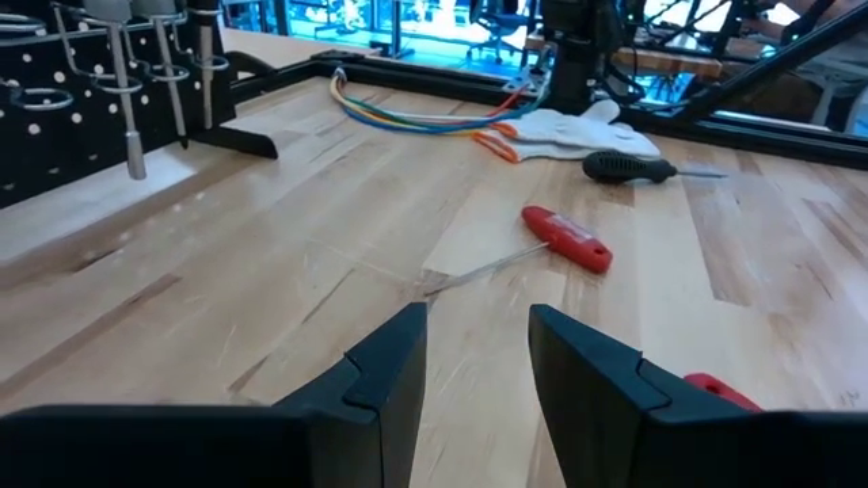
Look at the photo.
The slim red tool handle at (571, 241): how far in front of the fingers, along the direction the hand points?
Approx. 0.182 m.

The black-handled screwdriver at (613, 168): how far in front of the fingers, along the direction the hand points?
Approx. 0.302 m.

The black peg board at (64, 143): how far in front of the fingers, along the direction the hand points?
Approx. 0.189 m.

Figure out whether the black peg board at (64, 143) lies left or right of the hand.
Looks like left.

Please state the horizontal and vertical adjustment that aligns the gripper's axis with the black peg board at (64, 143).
It's 0.252 m left and 0.023 m up.

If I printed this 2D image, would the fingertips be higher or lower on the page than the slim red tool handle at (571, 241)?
In the 2D image, the fingertips appear lower than the slim red tool handle at (571, 241).

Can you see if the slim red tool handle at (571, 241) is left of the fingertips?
No.

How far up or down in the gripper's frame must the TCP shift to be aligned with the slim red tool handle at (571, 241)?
It's 0.042 m down.

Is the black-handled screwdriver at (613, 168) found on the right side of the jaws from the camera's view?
Yes.

